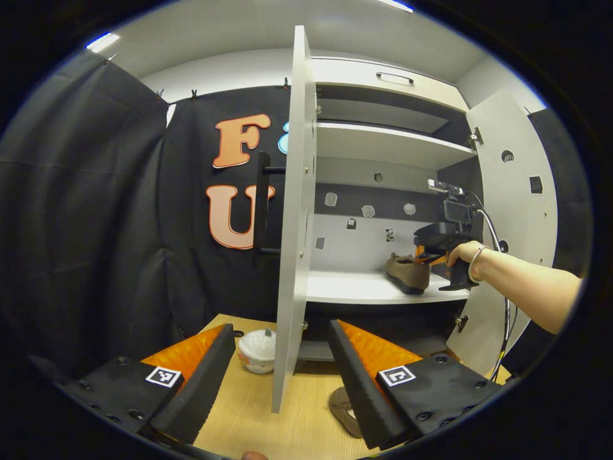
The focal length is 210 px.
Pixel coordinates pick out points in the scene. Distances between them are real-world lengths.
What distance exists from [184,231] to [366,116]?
94.7 centimetres

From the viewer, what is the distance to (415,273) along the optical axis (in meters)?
0.445

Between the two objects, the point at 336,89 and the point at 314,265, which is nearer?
the point at 336,89

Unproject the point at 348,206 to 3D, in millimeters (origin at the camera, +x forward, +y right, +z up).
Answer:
(652, 137, 86)

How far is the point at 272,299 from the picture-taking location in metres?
0.858

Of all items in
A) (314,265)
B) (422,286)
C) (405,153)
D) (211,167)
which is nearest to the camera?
(422,286)

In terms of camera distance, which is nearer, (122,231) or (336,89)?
(336,89)

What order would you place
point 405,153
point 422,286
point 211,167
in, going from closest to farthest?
point 422,286 → point 405,153 → point 211,167

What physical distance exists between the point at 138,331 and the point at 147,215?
65.5 centimetres

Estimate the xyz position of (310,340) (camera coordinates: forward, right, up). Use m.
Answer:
(0.496, 0.019, -0.349)

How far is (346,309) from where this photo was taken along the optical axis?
2.169ft

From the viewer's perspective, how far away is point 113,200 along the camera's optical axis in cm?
56.3

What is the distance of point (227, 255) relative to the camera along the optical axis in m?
0.853

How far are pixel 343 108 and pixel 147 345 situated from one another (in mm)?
1428

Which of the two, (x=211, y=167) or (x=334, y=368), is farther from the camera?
(x=211, y=167)

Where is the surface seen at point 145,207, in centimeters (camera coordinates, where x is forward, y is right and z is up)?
(73.3, -74.3, 12.4)

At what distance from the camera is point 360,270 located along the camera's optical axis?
660mm

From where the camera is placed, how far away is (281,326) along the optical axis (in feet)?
0.623

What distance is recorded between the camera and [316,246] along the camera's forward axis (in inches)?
26.09

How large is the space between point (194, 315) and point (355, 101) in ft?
4.002

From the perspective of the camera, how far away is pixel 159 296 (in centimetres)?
76.2

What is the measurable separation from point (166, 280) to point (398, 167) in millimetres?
1164

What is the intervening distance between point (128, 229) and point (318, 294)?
2.781 ft
